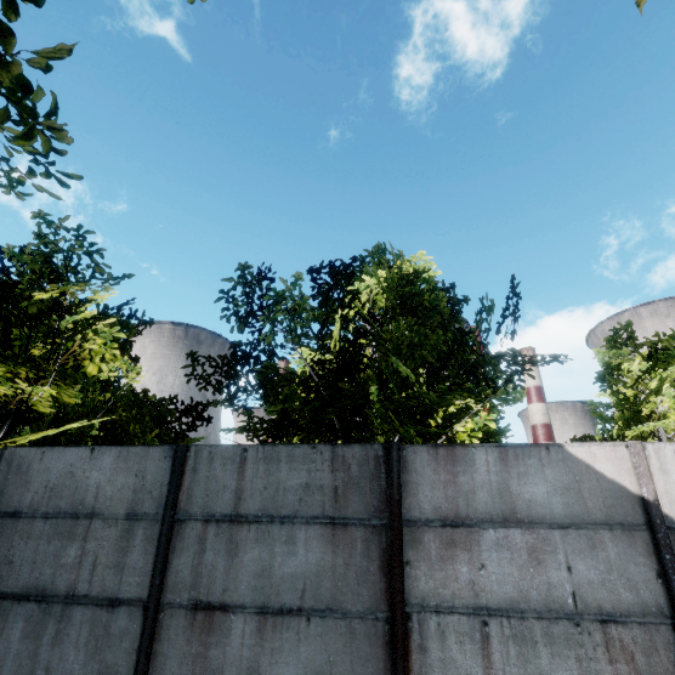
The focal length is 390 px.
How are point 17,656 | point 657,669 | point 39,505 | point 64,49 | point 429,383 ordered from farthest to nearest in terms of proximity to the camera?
point 429,383 > point 39,505 > point 17,656 > point 657,669 > point 64,49

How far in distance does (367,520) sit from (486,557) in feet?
4.64

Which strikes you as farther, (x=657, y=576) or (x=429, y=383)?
(x=429, y=383)

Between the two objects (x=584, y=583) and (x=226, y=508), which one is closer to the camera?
(x=584, y=583)

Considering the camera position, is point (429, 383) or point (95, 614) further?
point (429, 383)

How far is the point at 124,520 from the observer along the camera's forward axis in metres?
5.06

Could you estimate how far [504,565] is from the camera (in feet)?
13.7

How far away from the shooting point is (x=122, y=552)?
16.0 feet

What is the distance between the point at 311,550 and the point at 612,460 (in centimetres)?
378

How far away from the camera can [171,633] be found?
4.39m

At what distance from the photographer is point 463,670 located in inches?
150

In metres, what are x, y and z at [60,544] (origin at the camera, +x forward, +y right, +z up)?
(5.06, -3.61, -2.73)

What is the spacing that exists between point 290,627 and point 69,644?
2699 millimetres

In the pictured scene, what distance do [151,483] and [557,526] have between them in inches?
202

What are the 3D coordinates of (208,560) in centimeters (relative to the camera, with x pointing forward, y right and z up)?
(466, -157, -275)

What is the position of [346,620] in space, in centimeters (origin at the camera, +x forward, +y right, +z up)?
(414, 11, -317)

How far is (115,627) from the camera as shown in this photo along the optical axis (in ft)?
14.8

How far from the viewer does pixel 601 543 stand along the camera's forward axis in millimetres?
4128

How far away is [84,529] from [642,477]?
6.98 meters

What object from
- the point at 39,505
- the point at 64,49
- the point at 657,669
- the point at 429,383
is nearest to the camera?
the point at 64,49

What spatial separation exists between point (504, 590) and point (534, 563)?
46cm

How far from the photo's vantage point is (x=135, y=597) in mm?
4623

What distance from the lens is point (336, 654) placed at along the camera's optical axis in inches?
158
